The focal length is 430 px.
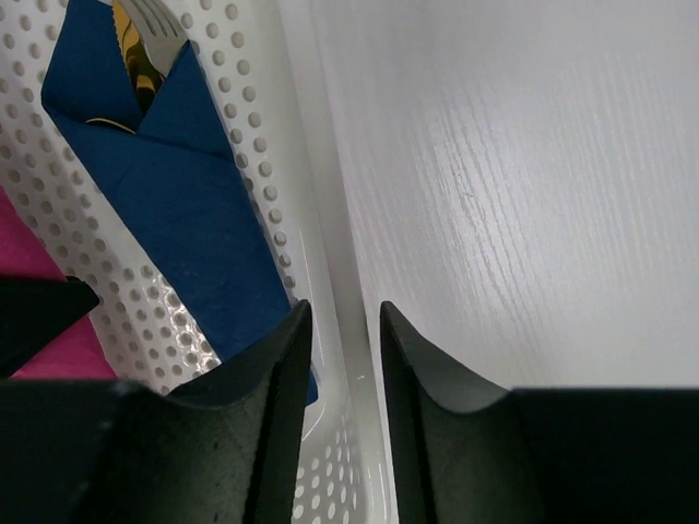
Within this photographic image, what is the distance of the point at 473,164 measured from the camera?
8.29 inches

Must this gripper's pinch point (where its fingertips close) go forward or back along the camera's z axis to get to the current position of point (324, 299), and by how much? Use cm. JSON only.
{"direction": "forward", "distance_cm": 8.1}

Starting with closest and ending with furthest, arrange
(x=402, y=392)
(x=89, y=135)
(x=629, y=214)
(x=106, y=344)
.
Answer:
(x=402, y=392) → (x=89, y=135) → (x=629, y=214) → (x=106, y=344)

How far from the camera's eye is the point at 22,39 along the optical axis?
19.5 centimetres

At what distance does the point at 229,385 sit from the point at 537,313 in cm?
19.6

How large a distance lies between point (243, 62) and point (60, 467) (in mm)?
202

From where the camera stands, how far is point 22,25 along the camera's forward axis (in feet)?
0.63

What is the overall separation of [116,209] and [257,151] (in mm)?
73

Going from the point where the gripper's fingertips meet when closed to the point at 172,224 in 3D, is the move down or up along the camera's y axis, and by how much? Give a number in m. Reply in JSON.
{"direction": "up", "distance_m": 0.036}

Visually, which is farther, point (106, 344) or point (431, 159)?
point (106, 344)

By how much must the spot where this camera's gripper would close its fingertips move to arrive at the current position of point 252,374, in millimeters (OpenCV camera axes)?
(-17, 5, -64)

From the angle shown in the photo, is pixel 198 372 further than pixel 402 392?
Yes

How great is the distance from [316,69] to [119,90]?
0.295ft

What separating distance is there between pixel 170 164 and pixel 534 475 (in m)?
0.20

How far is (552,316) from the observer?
0.757 feet

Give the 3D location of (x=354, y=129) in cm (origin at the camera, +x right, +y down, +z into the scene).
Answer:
(0.2, -6.4, 20.8)

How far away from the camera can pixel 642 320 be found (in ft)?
0.76

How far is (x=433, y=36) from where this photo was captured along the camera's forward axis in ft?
0.64

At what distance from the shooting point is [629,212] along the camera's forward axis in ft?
0.70

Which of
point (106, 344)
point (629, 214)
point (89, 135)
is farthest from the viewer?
point (106, 344)

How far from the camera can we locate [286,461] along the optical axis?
94 mm

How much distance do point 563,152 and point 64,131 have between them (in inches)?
9.23

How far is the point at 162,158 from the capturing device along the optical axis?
7.73 inches

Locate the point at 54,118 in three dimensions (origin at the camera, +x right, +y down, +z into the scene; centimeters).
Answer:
(-13.3, -6.4, 19.0)

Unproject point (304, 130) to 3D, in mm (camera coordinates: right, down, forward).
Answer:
(-23, -63, 207)

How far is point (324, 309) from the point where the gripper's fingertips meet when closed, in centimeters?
8.3
